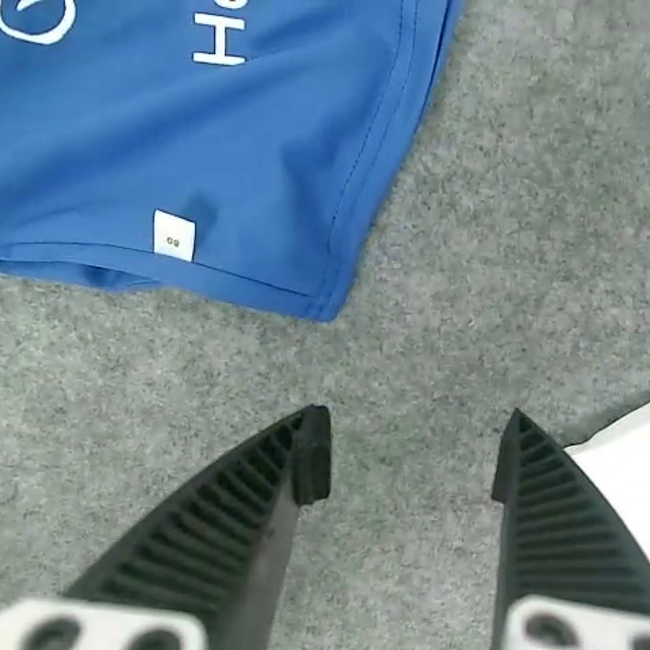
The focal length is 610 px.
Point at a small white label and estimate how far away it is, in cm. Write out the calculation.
Location: (174, 230)
Edge pixels: (173, 257), (175, 215)
Apparent span = sqrt((175 - 173)^2 + (257 - 215)^2) = 42 px
Real span ≈ 1.6 cm
Distance = focal length * real span / apparent span = 610 * 1.6 / 42 = 23.2 cm
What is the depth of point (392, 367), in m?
0.274
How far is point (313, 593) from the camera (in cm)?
28.6
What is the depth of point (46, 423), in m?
0.255
